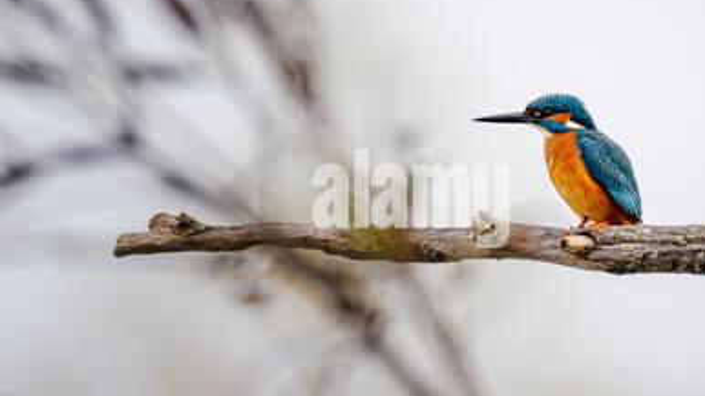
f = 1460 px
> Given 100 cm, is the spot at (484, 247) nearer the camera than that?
Yes
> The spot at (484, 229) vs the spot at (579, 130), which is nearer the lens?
The spot at (484, 229)
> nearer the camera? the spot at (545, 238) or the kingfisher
The spot at (545, 238)
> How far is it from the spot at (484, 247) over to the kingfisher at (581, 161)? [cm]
About 21.7 cm
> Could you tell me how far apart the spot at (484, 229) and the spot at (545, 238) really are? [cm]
About 4.3 cm
